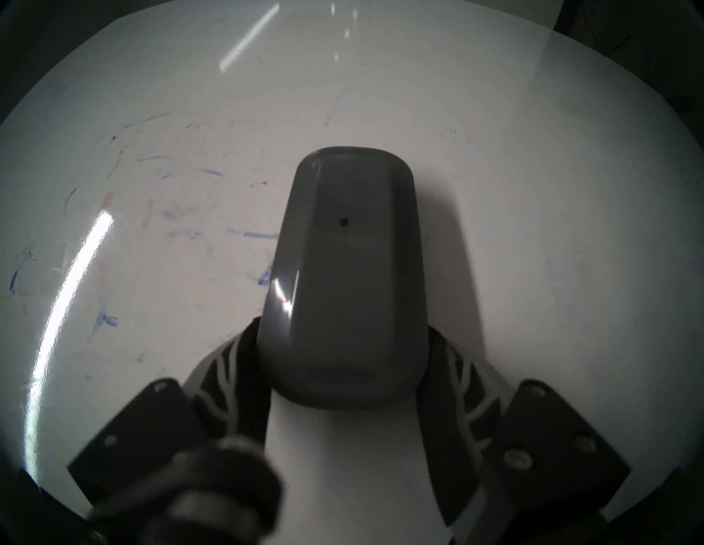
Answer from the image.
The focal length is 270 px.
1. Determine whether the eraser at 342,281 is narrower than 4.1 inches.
Yes.
